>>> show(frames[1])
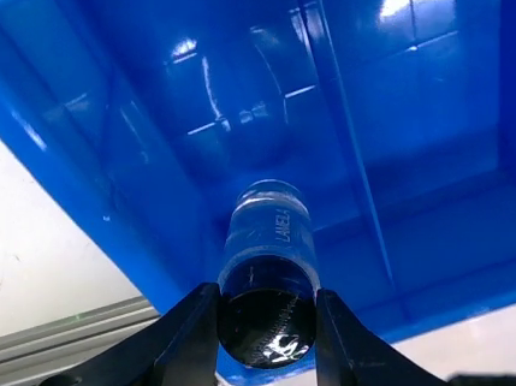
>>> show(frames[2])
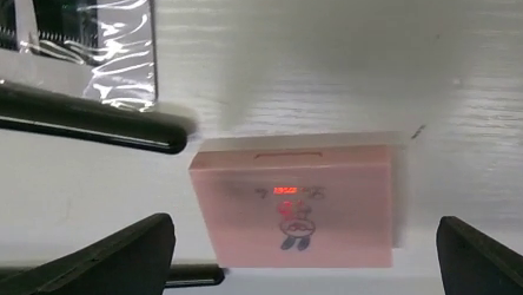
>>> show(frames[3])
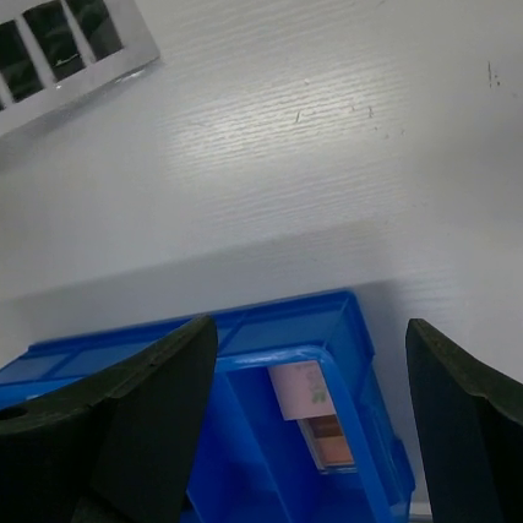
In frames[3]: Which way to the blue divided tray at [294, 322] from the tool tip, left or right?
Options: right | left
left
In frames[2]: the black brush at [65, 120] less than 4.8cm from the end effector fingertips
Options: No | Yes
No
